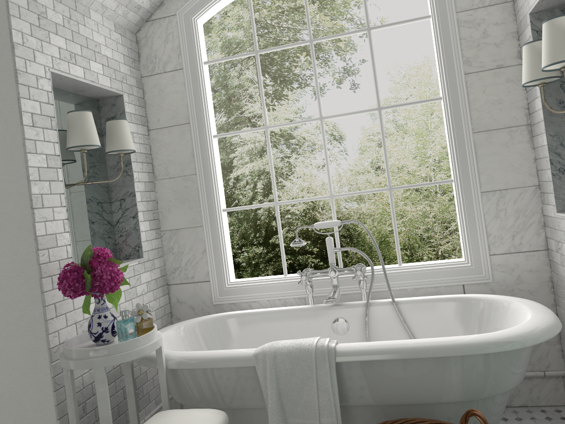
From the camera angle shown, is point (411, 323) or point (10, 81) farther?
point (411, 323)

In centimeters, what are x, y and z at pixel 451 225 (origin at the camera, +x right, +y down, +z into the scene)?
(272, 55, 788)

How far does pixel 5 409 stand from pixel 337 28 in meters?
7.37

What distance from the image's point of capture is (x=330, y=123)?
831cm

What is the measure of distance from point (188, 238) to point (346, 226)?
16.9 feet

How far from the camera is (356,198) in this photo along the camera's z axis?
823 cm

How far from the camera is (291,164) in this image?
27.8 feet

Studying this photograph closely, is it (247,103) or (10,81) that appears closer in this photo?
(10,81)

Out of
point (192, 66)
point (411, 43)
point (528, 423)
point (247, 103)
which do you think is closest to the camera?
point (528, 423)

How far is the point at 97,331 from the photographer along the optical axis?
222 centimetres

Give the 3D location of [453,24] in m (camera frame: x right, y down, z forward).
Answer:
(1.05, -1.03, 3.00)

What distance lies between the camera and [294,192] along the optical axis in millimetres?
8481

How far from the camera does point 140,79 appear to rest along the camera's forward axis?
3503mm

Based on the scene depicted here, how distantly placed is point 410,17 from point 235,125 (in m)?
3.44

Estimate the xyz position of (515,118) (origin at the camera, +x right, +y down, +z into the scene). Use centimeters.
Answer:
(140, -44, 293)

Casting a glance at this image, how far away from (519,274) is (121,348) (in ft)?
7.49

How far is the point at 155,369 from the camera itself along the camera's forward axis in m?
3.19

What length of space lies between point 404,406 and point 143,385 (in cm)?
168

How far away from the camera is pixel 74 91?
302 centimetres

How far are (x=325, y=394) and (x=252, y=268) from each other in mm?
6679

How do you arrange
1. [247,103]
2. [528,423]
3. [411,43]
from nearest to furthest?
[528,423]
[411,43]
[247,103]

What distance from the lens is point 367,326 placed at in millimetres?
2832

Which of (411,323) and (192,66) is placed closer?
(411,323)
